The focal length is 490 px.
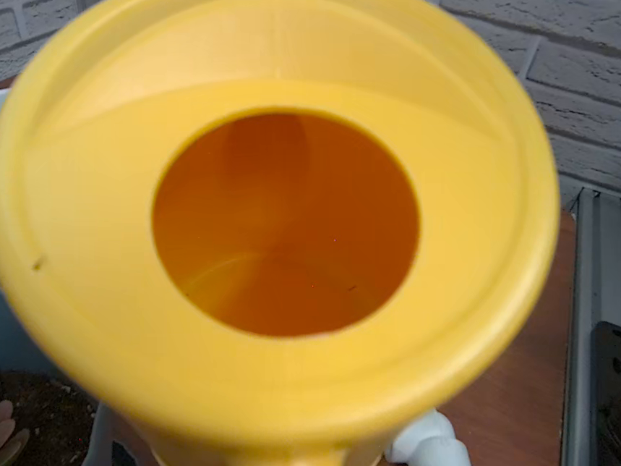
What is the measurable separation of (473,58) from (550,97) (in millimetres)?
527

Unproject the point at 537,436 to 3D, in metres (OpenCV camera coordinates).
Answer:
(0.156, 0.131, 0.343)

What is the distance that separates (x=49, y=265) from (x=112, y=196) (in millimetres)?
14

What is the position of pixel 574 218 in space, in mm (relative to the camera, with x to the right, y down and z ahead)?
(285, -15, 538)

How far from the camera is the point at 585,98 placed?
1.755ft

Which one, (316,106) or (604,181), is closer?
(316,106)

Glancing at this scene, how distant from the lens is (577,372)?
0.386 metres

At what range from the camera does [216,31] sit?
0.302 feet

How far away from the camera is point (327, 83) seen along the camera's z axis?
9.0 cm

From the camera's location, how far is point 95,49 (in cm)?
8.5

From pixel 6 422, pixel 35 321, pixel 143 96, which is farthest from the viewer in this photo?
pixel 6 422

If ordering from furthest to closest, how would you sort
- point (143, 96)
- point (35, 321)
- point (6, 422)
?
point (6, 422) → point (143, 96) → point (35, 321)

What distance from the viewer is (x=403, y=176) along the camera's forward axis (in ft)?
0.276

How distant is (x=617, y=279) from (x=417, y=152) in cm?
47.4

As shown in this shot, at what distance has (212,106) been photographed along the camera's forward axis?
0.287 ft

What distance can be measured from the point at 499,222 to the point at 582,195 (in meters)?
0.568

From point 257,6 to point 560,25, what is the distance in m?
0.519

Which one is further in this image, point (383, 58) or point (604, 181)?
point (604, 181)

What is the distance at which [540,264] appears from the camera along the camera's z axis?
75 millimetres

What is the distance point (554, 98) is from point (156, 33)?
21.95 inches

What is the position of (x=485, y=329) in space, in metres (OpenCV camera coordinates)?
(0.024, 0.012, 0.068)

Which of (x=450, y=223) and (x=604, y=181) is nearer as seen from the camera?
(x=450, y=223)

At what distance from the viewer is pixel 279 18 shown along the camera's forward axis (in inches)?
3.69
